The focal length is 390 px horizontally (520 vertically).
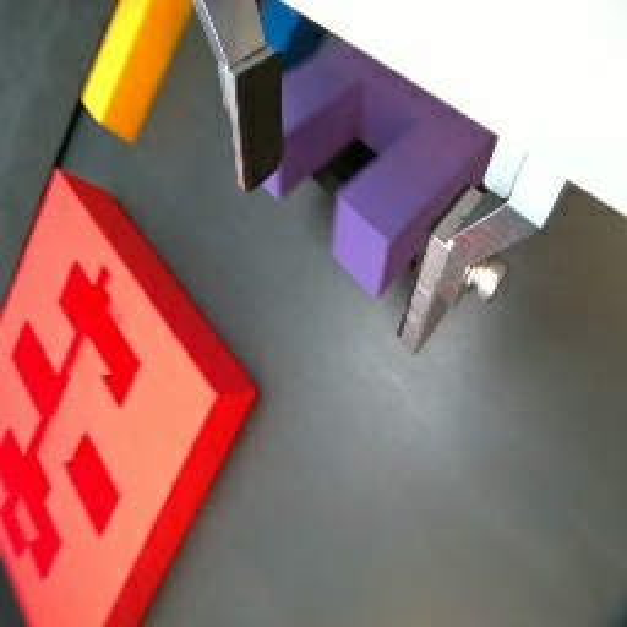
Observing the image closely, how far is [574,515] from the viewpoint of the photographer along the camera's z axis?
20.4 centimetres

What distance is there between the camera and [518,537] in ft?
0.703

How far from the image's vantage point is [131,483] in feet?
0.894

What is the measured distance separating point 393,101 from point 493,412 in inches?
5.72

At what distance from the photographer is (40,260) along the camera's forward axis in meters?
0.337

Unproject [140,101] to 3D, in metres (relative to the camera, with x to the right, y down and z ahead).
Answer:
(-0.156, -0.152, 0.359)

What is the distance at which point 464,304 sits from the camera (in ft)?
0.770

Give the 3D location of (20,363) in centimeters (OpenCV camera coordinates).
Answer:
(-26.3, 3.3, 34.9)

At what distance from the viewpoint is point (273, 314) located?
0.959 ft

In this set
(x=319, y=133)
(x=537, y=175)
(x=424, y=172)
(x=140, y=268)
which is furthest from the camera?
(x=140, y=268)

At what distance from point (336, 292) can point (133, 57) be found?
243 millimetres

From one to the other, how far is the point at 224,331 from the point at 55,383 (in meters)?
0.175

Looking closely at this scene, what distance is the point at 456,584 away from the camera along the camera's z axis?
0.743 feet

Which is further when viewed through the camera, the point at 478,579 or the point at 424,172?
the point at 478,579

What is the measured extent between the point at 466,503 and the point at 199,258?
0.244 meters

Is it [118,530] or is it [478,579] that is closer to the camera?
[478,579]

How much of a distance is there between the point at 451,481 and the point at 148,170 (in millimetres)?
325

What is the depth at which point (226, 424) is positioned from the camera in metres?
0.274

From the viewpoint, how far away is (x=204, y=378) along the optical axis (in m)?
0.250

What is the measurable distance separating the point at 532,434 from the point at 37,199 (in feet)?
1.635

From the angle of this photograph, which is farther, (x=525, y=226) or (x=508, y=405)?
(x=508, y=405)

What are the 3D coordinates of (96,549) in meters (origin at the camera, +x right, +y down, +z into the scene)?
(-0.157, 0.131, 0.284)

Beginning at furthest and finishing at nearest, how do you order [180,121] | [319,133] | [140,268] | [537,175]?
1. [180,121]
2. [140,268]
3. [319,133]
4. [537,175]
